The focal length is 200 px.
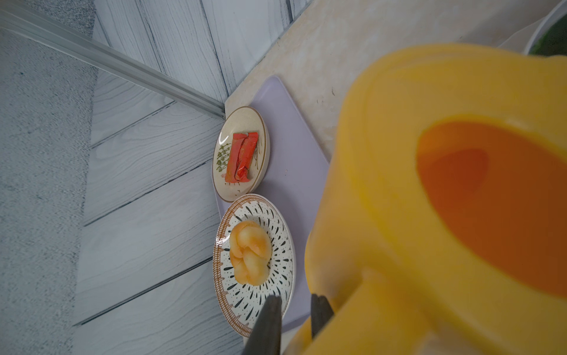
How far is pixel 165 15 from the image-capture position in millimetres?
357

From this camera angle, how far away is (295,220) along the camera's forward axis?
0.29 m

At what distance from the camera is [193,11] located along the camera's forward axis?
354mm

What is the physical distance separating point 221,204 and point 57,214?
0.823 feet

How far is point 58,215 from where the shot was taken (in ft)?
1.04

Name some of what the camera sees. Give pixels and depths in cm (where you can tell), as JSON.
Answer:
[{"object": "patterned plate", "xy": [234, 295], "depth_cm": 34.8}, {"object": "watering can", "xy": [383, 184]}]

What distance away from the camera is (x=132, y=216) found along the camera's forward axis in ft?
1.20

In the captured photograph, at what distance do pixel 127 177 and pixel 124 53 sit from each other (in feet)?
0.80

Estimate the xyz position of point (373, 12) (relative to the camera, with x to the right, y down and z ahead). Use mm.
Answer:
(108, -212, 256)

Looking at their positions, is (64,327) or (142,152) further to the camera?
(142,152)

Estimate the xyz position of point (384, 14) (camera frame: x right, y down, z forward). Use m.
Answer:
(0.118, -0.202, 0.246)

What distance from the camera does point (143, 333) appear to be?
0.34 m

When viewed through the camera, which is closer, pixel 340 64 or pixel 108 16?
pixel 340 64

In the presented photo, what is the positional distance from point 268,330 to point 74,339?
0.42m

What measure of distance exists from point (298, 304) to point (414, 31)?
286mm

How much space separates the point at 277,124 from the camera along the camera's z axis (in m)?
0.35

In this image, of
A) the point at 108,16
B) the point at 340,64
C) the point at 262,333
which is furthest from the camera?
the point at 108,16

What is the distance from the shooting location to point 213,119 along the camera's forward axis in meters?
0.53
